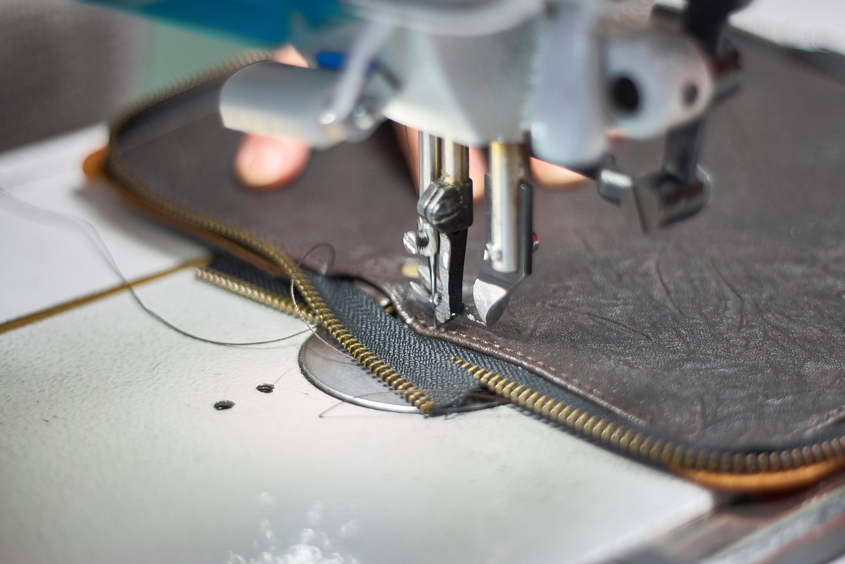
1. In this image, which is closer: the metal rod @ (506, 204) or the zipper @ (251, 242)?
the metal rod
